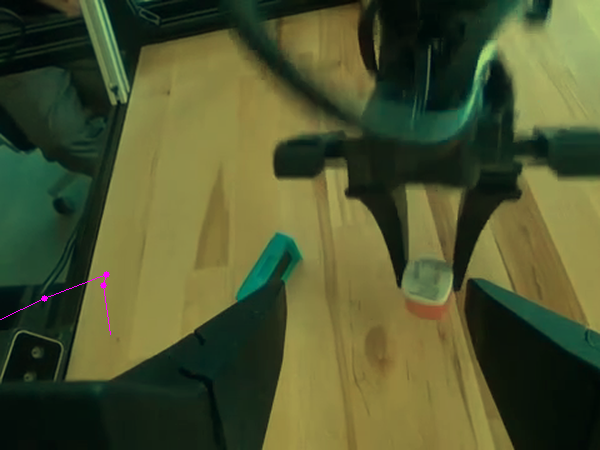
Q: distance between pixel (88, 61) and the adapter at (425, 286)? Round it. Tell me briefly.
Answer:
Around 23 in.
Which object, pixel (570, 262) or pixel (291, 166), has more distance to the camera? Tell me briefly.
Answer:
Pixel (570, 262), by depth.
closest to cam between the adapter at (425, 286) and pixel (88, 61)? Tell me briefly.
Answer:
Closer: the adapter at (425, 286)
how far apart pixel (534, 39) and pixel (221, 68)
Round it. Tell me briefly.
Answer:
Estimated: 14 in.
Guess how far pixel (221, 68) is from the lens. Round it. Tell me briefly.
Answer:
It's roughly 20 in from the lens.
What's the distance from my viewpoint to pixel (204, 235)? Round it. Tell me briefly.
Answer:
Maybe 15 in.
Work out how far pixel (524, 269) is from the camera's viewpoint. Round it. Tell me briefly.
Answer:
It's 12 in away.
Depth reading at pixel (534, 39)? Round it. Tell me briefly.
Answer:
Roughly 17 in.
